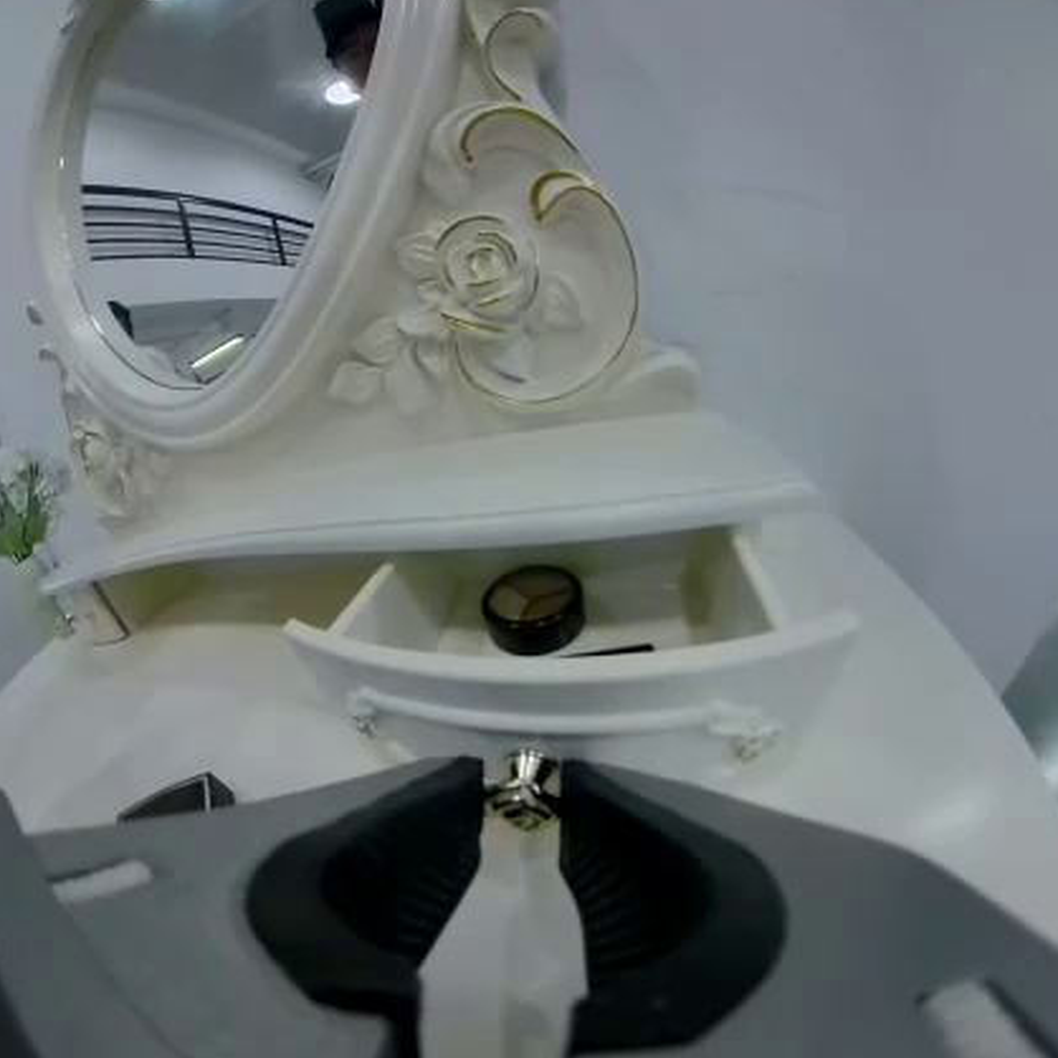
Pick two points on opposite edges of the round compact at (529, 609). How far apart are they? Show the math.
Actual size: about 4.6 cm
Edges: (482, 609), (583, 609)
Size in pixels = 583 - 482 = 101 px
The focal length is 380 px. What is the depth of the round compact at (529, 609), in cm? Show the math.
Distance = focal length * actual size / size in pixels = 380 * 4.6 / 101 = 17.3 cm
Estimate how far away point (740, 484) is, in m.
0.120
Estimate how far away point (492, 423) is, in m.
0.248
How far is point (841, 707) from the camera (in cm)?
13.5
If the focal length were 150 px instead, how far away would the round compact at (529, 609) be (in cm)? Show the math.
Distance = focal length * actual size / size in pixels = 150 * 4.6 / 101 = 6.8 cm
